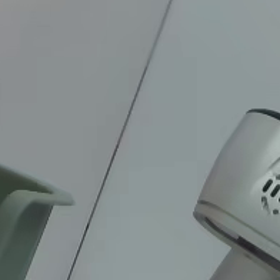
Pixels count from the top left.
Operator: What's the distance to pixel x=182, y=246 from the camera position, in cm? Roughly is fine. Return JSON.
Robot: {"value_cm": 98}
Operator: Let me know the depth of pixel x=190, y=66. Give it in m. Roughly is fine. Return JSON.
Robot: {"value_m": 1.01}
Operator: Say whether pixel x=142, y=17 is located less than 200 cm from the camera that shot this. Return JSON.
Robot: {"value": true}
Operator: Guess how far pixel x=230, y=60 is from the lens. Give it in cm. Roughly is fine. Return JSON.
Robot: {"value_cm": 99}
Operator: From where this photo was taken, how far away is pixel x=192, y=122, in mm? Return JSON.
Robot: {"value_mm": 995}
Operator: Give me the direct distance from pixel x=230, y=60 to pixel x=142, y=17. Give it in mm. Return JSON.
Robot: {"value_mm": 110}
